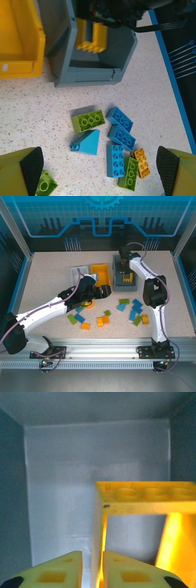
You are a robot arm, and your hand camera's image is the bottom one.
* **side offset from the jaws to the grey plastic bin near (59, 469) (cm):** left: 3
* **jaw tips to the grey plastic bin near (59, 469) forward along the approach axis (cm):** 8
